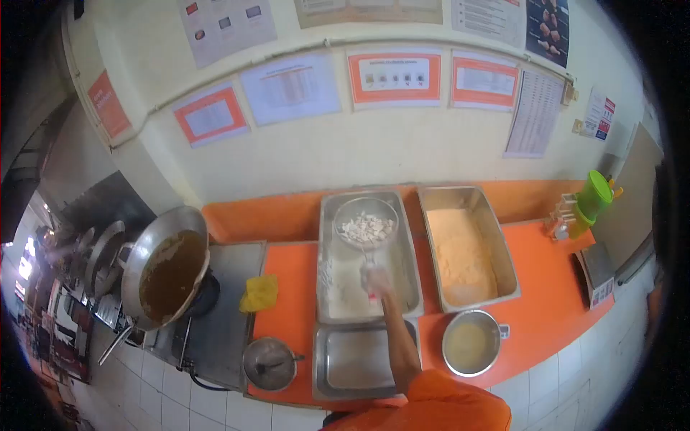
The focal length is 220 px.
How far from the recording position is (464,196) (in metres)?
0.850

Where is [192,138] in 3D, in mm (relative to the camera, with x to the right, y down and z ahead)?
(-553, -302, 718)

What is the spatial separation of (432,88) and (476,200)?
0.549 meters

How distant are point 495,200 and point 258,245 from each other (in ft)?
3.658

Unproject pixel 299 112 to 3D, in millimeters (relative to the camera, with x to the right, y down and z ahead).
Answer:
(-104, -341, 675)

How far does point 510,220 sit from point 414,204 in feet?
1.692

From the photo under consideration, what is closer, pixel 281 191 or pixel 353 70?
pixel 353 70

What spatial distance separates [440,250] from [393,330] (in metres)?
0.452

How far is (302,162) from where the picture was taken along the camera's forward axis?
84.2cm

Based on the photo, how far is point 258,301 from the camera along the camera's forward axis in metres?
0.788

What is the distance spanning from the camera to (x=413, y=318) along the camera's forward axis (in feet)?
1.926

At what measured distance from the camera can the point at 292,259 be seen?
941 millimetres

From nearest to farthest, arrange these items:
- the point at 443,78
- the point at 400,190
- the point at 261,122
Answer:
the point at 443,78, the point at 261,122, the point at 400,190

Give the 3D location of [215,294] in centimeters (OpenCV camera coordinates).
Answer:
(-49.8, 34.8, 81.7)

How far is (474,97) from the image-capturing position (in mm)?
552

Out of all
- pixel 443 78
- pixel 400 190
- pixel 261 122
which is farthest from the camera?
pixel 400 190

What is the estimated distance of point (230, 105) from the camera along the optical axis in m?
0.642

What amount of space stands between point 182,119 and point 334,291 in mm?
883

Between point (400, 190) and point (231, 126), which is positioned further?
point (400, 190)

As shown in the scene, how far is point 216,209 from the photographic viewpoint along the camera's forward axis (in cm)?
101.3

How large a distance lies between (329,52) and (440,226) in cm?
77.2

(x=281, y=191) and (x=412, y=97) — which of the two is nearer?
(x=412, y=97)

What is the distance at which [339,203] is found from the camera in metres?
0.876
